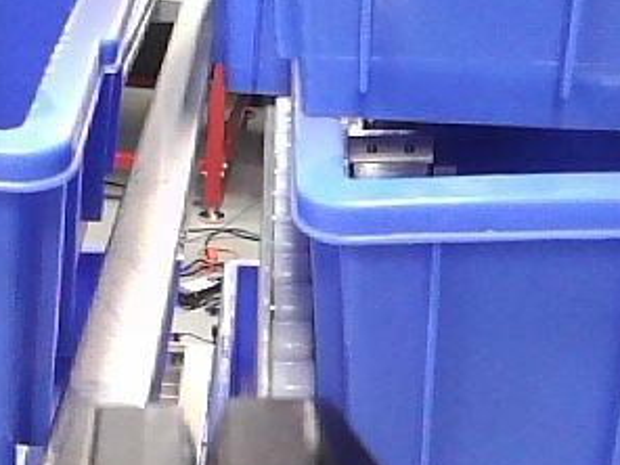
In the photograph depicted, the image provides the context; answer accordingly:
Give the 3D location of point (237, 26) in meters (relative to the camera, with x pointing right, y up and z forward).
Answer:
(-0.053, 0.152, 0.760)

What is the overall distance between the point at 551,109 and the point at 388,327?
0.313 feet

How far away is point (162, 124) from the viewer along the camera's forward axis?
0.73 meters

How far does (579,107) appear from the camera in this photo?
1.221 ft

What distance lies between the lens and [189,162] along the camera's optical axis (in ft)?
2.21

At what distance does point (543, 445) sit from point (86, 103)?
0.666 ft

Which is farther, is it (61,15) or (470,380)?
(61,15)

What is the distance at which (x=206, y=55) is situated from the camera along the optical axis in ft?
2.74

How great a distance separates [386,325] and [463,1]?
0.11m

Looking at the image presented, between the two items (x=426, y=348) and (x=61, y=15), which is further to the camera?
(x=61, y=15)

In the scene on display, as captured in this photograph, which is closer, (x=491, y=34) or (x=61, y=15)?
(x=491, y=34)

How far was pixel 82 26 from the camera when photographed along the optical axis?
0.41m

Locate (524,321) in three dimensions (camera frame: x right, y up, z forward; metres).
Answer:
(0.071, -0.029, 0.359)

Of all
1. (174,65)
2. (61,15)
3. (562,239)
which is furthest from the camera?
(174,65)

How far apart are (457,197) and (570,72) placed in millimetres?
72

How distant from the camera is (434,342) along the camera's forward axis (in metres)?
0.36

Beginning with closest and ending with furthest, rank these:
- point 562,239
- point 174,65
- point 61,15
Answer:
point 562,239, point 61,15, point 174,65

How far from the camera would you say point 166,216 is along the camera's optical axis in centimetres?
59.6

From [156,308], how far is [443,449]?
0.18 m

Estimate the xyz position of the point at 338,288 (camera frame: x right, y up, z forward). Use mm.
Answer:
(10, -19, 367)

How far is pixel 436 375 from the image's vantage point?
1.219 feet

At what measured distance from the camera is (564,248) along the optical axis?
34.1cm

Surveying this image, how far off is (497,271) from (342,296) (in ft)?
0.17
